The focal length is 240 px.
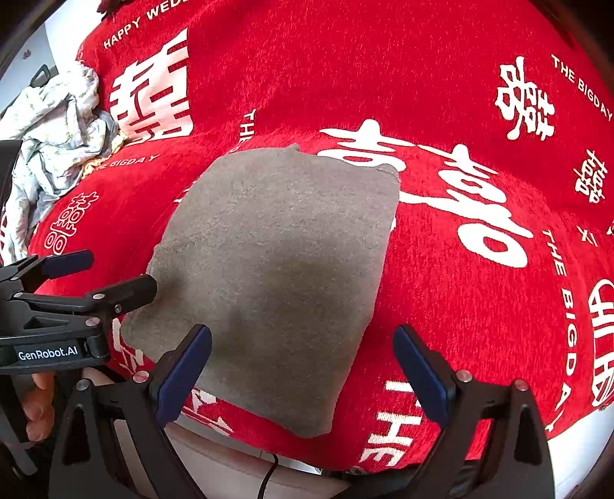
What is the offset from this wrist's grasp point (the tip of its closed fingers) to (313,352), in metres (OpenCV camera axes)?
(0.007, 0.023, 0.019)

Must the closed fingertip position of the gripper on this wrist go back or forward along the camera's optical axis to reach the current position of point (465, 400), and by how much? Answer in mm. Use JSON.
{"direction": "back", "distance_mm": 75}

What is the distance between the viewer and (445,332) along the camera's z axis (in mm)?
180

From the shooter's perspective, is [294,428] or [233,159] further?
[233,159]

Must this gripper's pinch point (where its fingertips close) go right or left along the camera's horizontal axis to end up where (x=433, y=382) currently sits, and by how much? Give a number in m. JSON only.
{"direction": "right", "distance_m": 0.047}

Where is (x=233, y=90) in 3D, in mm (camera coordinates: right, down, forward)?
(-152, -382, 409)

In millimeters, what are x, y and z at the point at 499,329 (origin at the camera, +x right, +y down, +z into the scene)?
(202, 69, 170)

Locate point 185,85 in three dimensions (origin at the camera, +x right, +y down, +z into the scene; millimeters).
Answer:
(-280, -426, 399)

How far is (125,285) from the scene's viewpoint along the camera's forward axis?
0.111 meters

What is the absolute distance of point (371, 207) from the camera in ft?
0.672

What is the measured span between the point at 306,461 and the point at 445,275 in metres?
0.238

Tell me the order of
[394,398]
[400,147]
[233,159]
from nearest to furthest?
1. [394,398]
2. [233,159]
3. [400,147]

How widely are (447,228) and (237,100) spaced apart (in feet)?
1.605

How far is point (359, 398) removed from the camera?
169 mm

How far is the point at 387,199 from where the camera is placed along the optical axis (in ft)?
0.718

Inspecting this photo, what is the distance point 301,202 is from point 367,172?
0.098 m

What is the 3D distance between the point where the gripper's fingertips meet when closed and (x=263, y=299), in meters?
0.048

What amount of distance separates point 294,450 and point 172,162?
534 mm

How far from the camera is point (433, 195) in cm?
27.9

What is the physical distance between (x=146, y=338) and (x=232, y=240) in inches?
4.38

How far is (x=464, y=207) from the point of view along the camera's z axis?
0.264m

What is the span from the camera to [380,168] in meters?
0.265

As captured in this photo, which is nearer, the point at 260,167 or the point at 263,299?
the point at 263,299

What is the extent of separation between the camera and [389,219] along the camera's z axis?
205 mm

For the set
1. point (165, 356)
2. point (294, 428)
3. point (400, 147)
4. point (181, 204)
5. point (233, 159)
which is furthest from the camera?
point (400, 147)

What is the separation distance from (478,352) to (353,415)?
0.429 feet

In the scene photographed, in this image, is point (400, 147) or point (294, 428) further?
point (400, 147)
